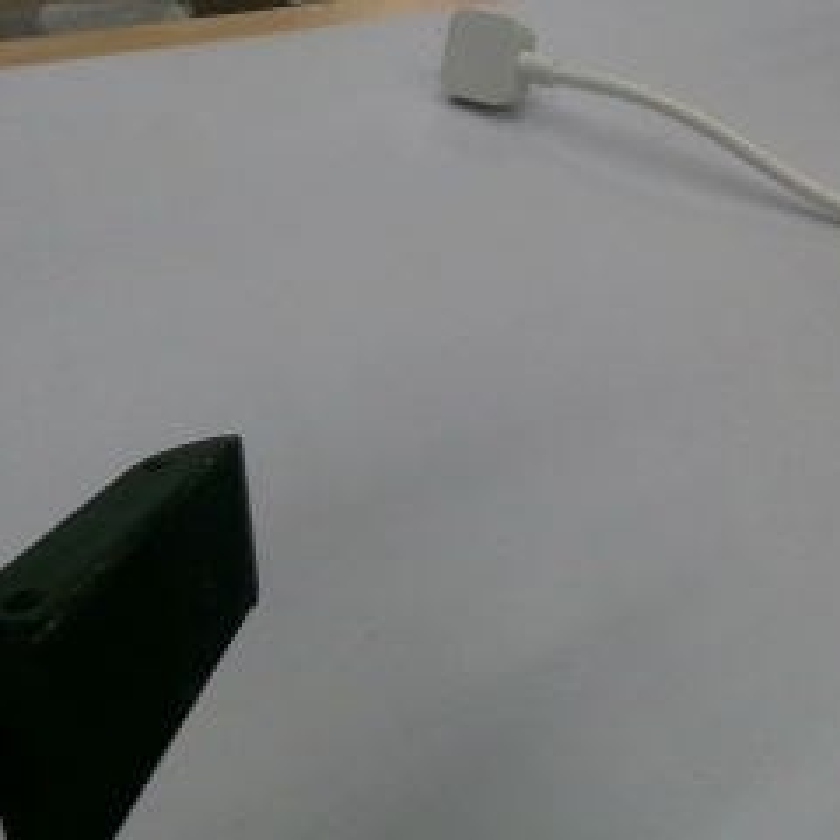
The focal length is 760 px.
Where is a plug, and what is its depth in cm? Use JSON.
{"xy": [488, 43], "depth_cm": 31.9}
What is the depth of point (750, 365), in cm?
22.9
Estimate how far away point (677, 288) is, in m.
0.25
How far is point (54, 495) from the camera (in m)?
0.18
